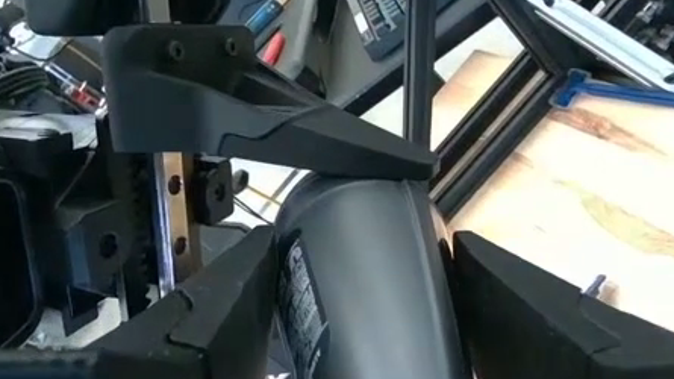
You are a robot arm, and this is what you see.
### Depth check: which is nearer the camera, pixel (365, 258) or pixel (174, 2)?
pixel (365, 258)

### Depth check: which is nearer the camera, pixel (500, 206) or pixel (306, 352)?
pixel (306, 352)

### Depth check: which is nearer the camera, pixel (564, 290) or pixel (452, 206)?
pixel (564, 290)

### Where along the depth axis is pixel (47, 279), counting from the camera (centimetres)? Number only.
13.1

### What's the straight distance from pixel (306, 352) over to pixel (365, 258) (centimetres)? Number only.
1.9

